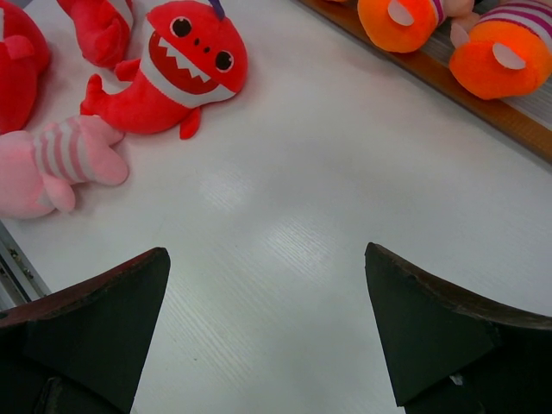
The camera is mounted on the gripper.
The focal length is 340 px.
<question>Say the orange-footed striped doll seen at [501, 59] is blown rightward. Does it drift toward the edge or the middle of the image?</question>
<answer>the edge</answer>
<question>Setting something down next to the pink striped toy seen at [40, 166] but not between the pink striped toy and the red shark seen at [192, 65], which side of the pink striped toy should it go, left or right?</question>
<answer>left</answer>
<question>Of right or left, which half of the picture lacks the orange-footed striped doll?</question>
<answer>left</answer>
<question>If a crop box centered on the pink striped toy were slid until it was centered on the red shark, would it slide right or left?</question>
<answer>right</answer>
